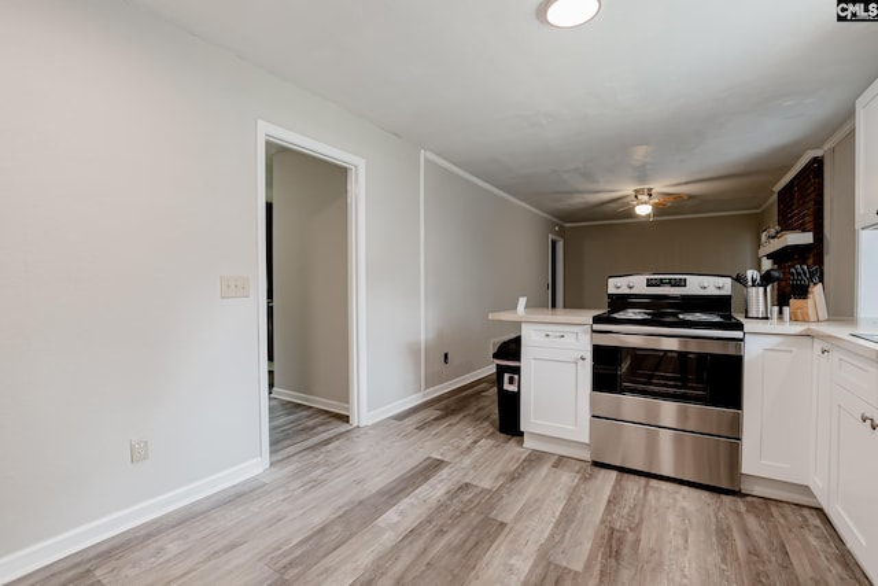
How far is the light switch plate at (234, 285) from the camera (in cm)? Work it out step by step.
Edge pixels: (220, 287), (249, 287)
True span ~ 16.7 cm
Apparent span = 249 - 220 = 29 px
Focal length ~ 400 px
Distance = focal length * true span / apparent span = 400 * 16.7 / 29 = 230.3 cm
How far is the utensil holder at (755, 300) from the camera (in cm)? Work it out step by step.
Edge pixels: (757, 286), (757, 319)
True span ~ 19.7 cm
Apparent span = 319 - 286 = 33 px
Distance = focal length * true span / apparent span = 400 * 19.7 / 33 = 238.8 cm
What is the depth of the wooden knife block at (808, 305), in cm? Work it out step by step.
Edge pixels: (810, 284), (810, 322)
True span ~ 21.2 cm
Apparent span = 322 - 284 = 38 px
Distance = focal length * true span / apparent span = 400 * 21.2 / 38 = 223.2 cm
